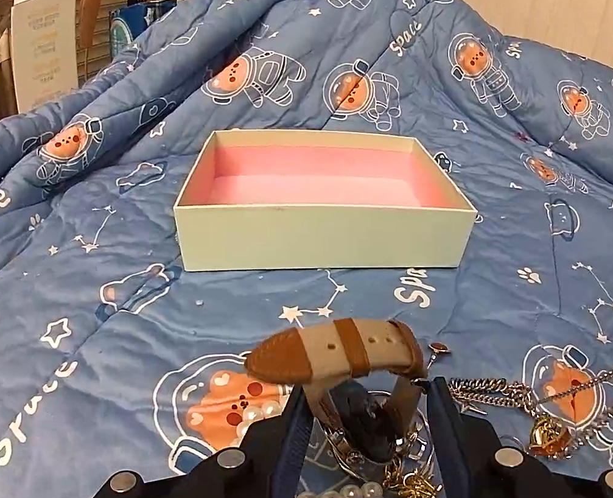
Find the distance between point column 496, row 474 and point column 181, row 84. Give it in cm. About 45.8 cm.
Tell me how far into the scene point column 71, row 389 sits, measured from the camera. Give it in cm. About 15.9 cm.
Does point column 472, row 299 lie beyond 20 cm of the camera? Return a boolean. True
From where the camera sits, does point column 496, row 474 lie nearer than point column 349, row 411? Return a boolean. True
Quick sanity check: point column 181, row 84 more than 22 cm out from the camera? Return a boolean. True
Where along the depth axis is point column 509, row 458, counting from the camera, in cm? About 6.5 cm.
distance from camera to point column 97, row 144, in cm? About 33.9 cm.
